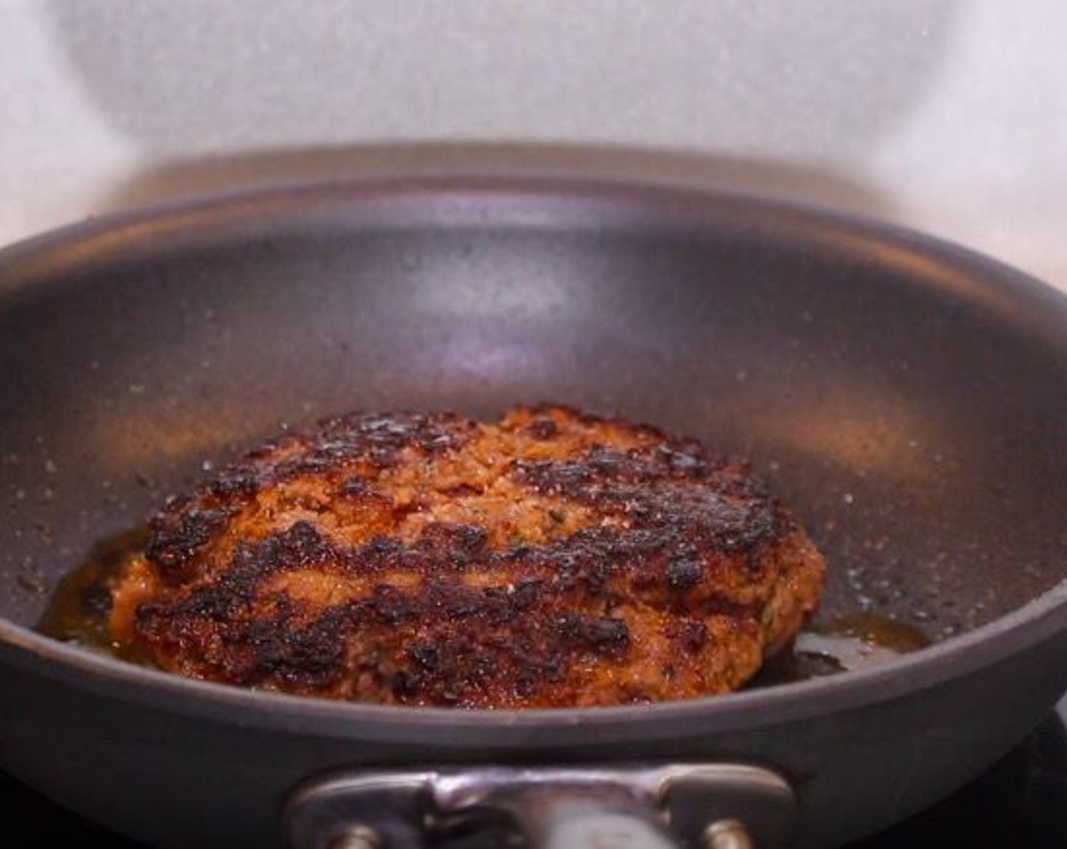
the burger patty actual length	125 millimetres
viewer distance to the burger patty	456 millimetres
